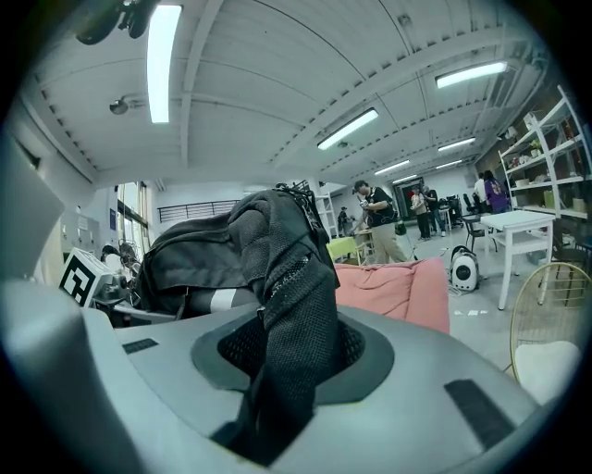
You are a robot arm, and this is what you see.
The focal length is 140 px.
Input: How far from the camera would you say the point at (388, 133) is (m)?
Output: approx. 2.54 meters
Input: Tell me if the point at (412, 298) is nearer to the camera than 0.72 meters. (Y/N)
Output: Y
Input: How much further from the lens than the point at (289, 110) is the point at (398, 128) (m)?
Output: approx. 0.57 meters
